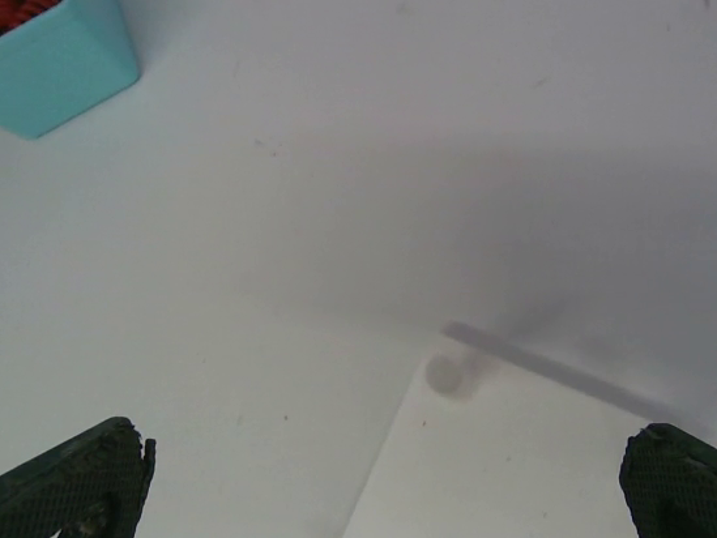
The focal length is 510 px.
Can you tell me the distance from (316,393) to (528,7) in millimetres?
256

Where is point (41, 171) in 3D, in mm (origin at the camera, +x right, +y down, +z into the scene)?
(-217, -66, 355)

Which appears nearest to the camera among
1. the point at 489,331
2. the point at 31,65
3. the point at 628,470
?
the point at 628,470

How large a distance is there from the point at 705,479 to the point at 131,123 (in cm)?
36.8

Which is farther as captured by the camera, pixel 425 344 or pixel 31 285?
pixel 31 285

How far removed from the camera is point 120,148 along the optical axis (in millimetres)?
344

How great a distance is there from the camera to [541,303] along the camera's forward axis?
0.247 metres

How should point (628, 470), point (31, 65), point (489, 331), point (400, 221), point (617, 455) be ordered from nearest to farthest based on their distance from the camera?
point (628, 470) < point (617, 455) < point (489, 331) < point (400, 221) < point (31, 65)

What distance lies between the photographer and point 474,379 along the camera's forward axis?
0.234 m

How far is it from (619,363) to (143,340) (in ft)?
0.825

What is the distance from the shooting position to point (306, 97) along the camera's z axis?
320mm

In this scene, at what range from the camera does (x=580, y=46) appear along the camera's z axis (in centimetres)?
28.6

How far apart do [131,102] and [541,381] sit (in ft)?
1.038

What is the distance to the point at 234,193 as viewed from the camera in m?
0.311

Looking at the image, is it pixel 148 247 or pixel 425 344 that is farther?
pixel 148 247

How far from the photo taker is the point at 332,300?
10.79 inches

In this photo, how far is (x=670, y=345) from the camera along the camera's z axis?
0.744ft

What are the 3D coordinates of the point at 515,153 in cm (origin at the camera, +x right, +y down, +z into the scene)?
(8.5, -6.3, 27.5)

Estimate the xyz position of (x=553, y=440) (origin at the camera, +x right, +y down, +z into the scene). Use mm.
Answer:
(84, 74, 216)

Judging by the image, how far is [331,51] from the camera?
0.327 meters

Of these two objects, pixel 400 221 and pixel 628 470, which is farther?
pixel 400 221

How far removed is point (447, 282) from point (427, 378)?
0.050 metres

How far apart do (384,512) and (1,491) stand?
18.5cm
